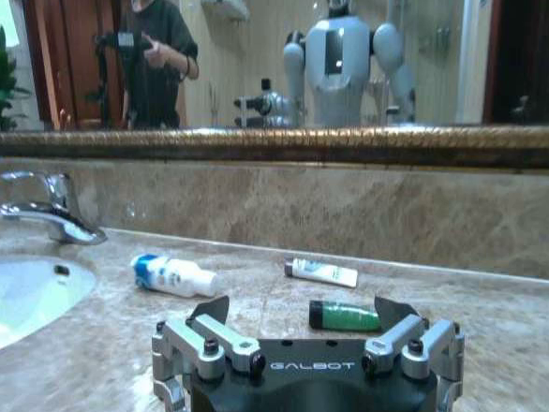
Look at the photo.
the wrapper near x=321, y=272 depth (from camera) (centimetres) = 47.3
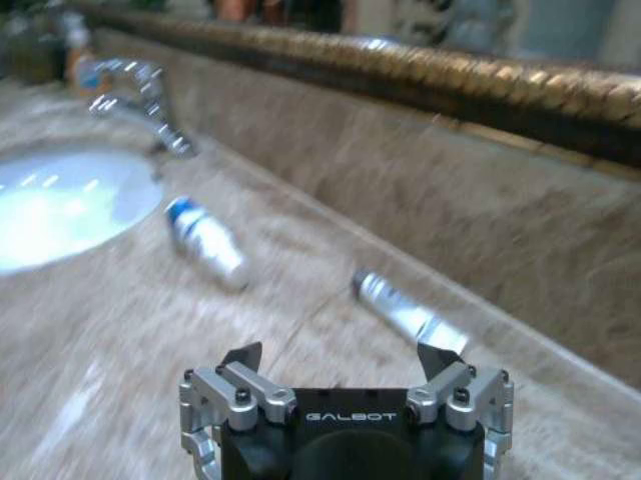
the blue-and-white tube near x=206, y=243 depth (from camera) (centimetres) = 35.9
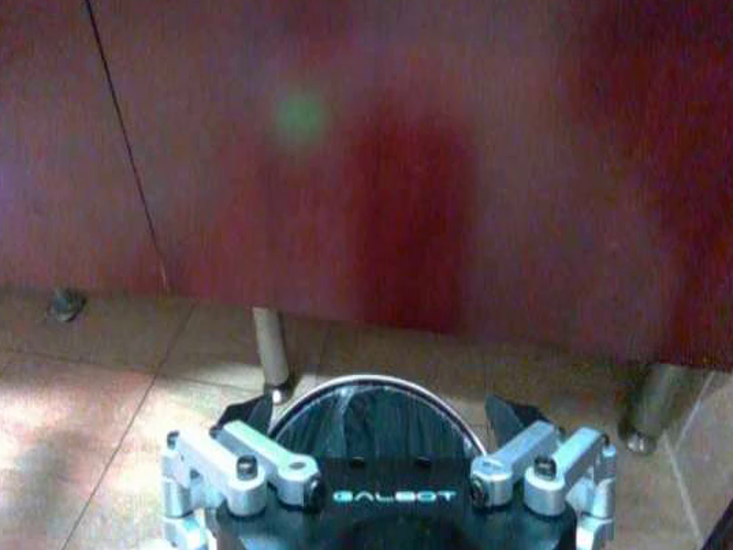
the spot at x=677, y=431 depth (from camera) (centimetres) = 69.2
